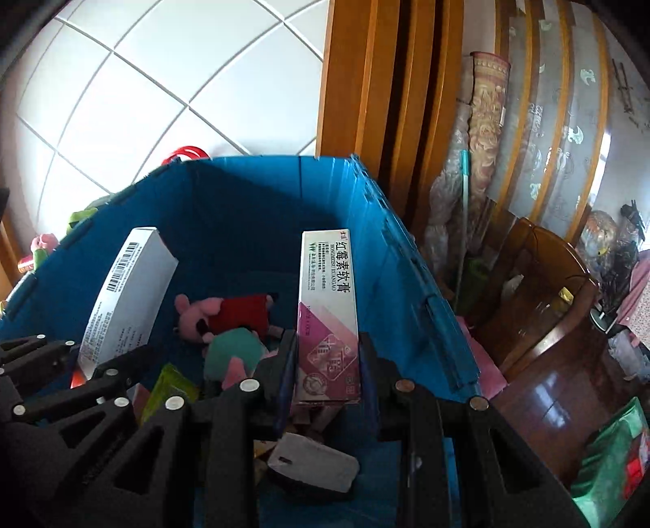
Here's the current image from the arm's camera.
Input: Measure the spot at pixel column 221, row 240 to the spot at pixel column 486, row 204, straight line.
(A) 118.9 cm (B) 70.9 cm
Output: (A)
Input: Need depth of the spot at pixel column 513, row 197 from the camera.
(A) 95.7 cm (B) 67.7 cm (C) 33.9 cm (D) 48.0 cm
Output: (A)
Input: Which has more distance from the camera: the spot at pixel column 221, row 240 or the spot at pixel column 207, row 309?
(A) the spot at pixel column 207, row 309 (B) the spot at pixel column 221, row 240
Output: (B)
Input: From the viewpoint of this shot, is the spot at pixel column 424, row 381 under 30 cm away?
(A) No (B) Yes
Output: (B)
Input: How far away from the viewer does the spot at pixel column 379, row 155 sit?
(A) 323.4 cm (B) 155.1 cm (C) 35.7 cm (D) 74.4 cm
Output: (D)
